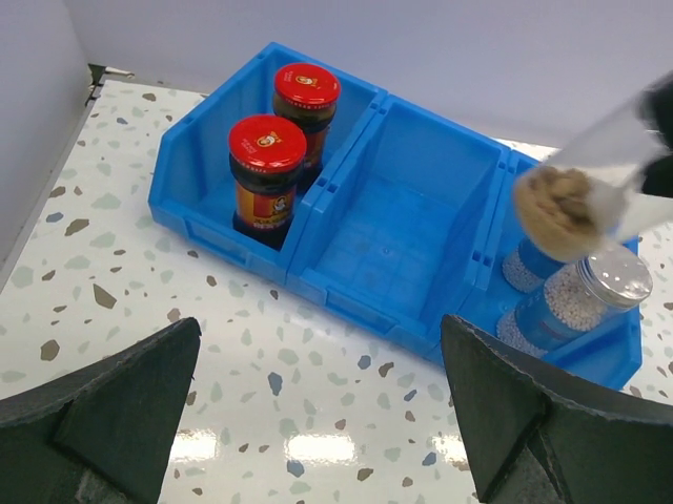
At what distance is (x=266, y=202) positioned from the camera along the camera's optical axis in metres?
0.374

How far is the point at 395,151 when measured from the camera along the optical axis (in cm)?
50.7

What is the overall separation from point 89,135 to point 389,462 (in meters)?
0.494

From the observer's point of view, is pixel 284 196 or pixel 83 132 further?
pixel 83 132

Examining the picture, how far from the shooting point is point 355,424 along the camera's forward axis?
370 millimetres

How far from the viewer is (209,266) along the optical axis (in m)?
0.427

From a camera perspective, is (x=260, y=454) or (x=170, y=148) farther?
(x=170, y=148)

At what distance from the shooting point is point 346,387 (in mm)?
386

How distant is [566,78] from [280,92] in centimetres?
44.8

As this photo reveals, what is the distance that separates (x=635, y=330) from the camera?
35.0 cm

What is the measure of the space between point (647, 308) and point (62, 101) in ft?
2.570

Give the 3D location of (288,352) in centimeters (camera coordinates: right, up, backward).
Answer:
(-5.2, -9.3, -39.4)

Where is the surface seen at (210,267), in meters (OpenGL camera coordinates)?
(-0.138, -0.012, -0.427)

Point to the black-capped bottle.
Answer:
(556, 209)

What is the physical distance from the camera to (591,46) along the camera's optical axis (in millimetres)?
552

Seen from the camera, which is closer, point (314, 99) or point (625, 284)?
point (625, 284)

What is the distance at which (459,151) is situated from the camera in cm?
47.4

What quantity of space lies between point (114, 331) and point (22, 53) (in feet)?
1.021
